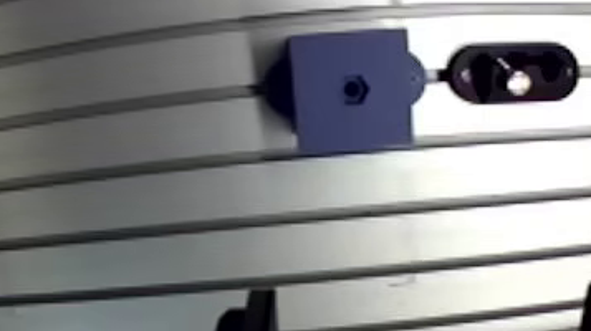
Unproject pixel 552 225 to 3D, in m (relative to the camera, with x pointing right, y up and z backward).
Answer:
(0.210, -0.047, -0.489)

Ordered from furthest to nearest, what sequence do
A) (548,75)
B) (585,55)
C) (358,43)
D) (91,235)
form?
(91,235) > (585,55) > (548,75) > (358,43)

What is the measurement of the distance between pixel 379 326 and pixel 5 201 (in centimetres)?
32.7

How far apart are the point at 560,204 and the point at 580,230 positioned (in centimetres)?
3.2

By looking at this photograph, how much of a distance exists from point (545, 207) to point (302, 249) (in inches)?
7.86

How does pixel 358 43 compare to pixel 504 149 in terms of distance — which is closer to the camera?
pixel 358 43

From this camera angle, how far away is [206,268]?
496mm

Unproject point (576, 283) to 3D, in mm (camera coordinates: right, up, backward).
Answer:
(241, -98, -499)

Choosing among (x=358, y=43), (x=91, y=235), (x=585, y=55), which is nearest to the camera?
(x=358, y=43)

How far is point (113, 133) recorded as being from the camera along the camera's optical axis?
0.474m

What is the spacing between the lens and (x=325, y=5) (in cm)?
45.4

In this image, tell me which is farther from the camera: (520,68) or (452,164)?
(452,164)

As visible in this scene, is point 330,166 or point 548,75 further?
point 330,166

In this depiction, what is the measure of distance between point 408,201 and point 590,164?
0.155 meters

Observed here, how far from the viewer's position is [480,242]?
0.492 meters

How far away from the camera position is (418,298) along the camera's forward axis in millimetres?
501

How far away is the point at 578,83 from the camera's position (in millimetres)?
465

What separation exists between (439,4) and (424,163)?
0.122m

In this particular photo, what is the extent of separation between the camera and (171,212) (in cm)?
48.6

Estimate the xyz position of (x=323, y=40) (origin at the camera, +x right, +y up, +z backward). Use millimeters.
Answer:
(17, 78, -392)

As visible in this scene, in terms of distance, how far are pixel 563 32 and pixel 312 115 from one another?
0.714ft

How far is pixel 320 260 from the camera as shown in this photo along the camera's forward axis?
1.622 feet

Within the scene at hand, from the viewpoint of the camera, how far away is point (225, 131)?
47.3cm
